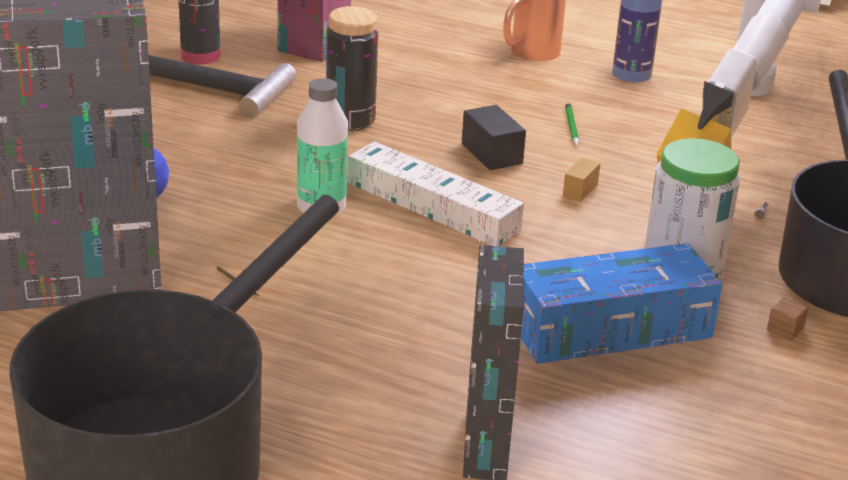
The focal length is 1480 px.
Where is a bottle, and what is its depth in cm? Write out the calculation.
Pixel: (322, 147)
Endpoints: (297, 146), (346, 146)
Size in the image = 346 − 297 = 49 px
Actual size ≈ 5.2 cm
Depth = focal length × actual size ÷ size in the image = 1480 × 5.2 ÷ 49 = 157.1 cm
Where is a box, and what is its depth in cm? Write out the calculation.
Pixel: (494, 362)
Endpoints: (470, 361), (517, 364)
Size in the image = √((517 − 470)² + (364 − 361)²) = 47 px
Actual size ≈ 3.8 cm
Depth = focal length × actual size ÷ size in the image = 1480 × 3.8 ÷ 47 = 119.7 cm
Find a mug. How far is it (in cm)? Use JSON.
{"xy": [535, 28], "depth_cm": 196.6}
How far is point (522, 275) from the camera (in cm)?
120.5
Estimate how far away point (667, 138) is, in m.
1.562
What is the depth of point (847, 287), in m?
1.481
